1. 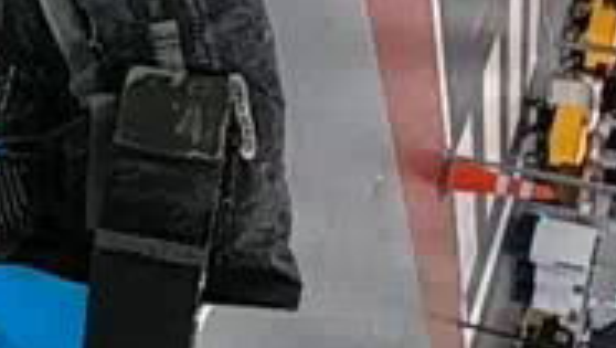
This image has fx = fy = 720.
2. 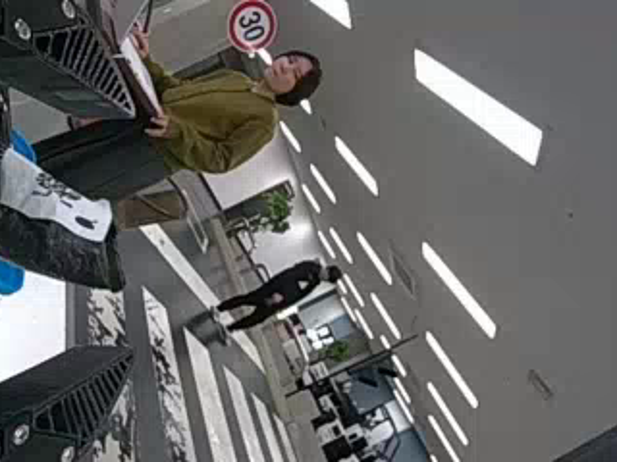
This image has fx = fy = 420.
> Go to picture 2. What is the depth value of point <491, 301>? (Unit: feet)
~13.4 feet.
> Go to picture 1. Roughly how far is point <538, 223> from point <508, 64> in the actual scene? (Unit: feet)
~7.4 feet.
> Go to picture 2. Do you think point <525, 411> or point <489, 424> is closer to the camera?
Point <525, 411>.
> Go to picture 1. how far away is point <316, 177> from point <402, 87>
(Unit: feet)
~3.6 feet.
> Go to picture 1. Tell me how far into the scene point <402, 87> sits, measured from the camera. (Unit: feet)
~12.9 feet.
